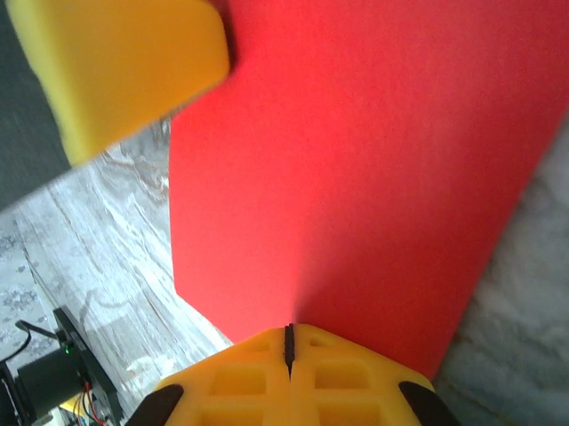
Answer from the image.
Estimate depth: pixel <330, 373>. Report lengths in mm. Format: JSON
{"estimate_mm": 71}
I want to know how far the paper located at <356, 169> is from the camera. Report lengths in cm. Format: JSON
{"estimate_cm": 6.5}
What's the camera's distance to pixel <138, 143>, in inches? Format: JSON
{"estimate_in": 5.1}
